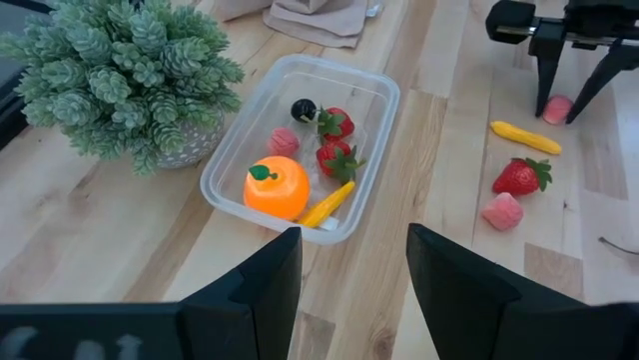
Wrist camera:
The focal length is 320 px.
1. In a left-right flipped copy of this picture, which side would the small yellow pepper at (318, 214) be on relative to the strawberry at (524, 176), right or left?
right
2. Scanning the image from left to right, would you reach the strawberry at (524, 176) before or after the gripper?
after
